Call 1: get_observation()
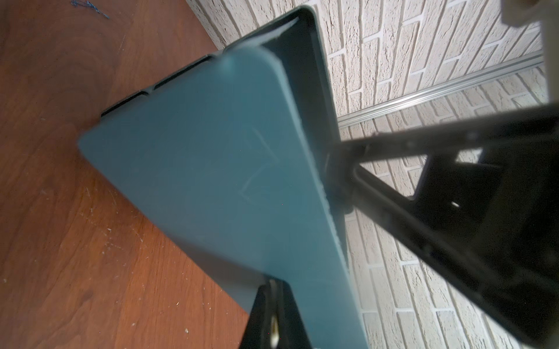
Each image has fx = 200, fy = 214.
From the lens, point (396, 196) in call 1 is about 10 centimetres away.
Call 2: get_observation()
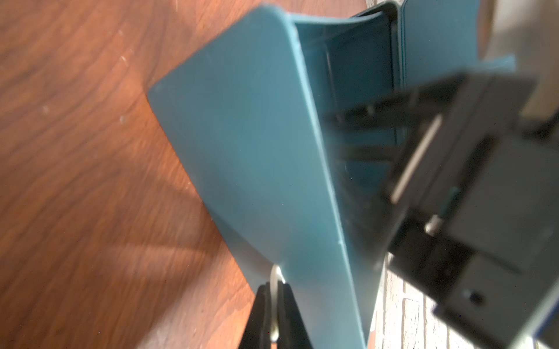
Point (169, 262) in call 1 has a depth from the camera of 25 centimetres.
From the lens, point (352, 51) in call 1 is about 57 centimetres away.
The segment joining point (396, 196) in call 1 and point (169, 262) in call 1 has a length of 26 centimetres.
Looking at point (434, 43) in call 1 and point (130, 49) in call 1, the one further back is point (434, 43) in call 1.
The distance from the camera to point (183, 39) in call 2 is 9 centimetres.
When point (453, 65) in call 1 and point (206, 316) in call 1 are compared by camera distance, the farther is point (453, 65) in call 1.
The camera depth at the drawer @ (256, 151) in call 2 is 6 centimetres.
